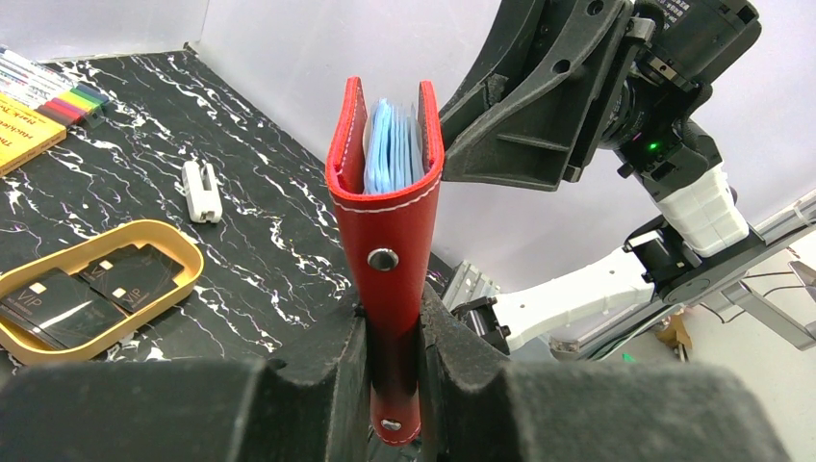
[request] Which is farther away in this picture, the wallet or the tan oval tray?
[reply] the tan oval tray
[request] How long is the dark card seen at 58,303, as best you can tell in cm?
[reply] 8.4 cm
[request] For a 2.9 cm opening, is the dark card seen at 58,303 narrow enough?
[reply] no
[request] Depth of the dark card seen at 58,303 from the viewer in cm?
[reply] 39.5 cm
